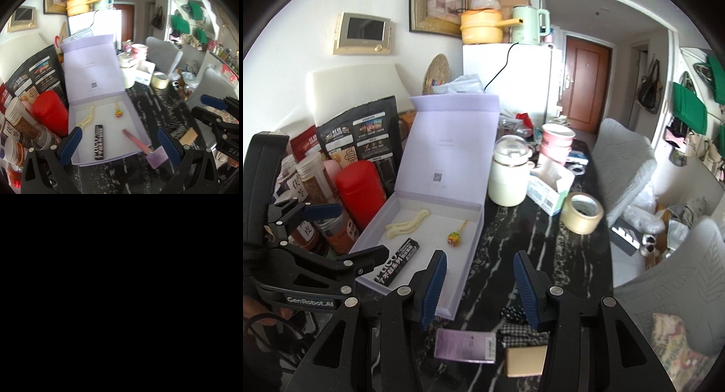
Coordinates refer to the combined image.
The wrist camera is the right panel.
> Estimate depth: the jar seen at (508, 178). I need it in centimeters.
About 39.4 centimeters
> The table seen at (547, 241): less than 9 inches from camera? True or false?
False
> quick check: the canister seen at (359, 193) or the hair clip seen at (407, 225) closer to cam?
The canister
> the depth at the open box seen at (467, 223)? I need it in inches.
About 16.3 inches
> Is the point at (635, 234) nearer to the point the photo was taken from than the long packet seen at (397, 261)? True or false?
False
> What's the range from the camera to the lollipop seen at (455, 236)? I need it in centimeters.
About 36.1 centimeters
